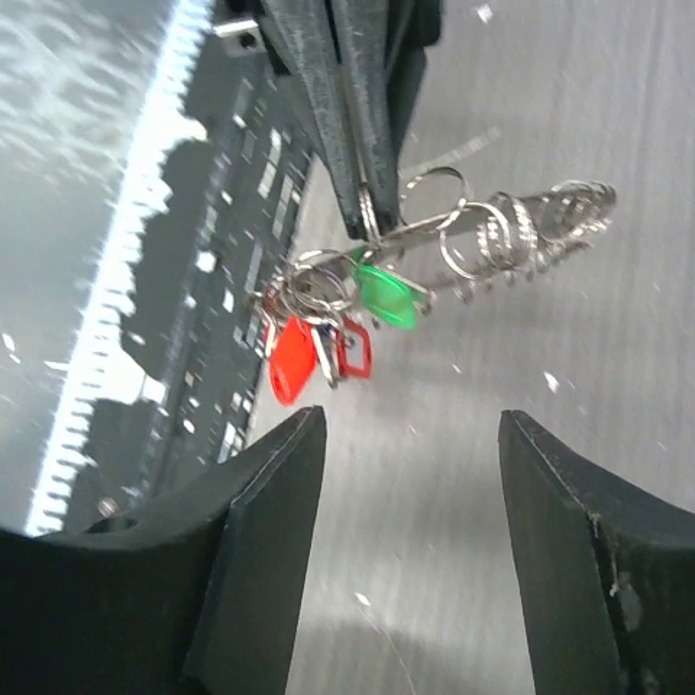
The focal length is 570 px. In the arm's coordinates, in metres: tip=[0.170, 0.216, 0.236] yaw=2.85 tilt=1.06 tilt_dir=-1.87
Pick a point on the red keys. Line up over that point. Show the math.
Red keys: at (294, 359)
Spot straight below the gripper: (411, 446)
Gap right in the picture ≈ -0.042 m
Gap up in the picture ≈ 0.026 m
Picture right, in the arm's axes = (cos(yaw), sin(yaw)) = (cos(2.85), sin(2.85)) = (-0.958, 0.287)
Picture up, in the arm's axes = (-sin(yaw), cos(yaw)) = (-0.287, -0.958)
Move = gap right * picture right + gap up * picture up = -0.042 * (-0.958, 0.287) + 0.026 * (-0.287, -0.958) = (0.033, -0.037) m
Target = tip + move = (0.170, 0.216) + (0.033, -0.037) = (0.203, 0.179) m
Distance to move = sqrt(0.033^2 + (-0.037)^2) = 0.050 m
Lined up before moving (within 0.02 m)? 0.050 >= 0.02, so no
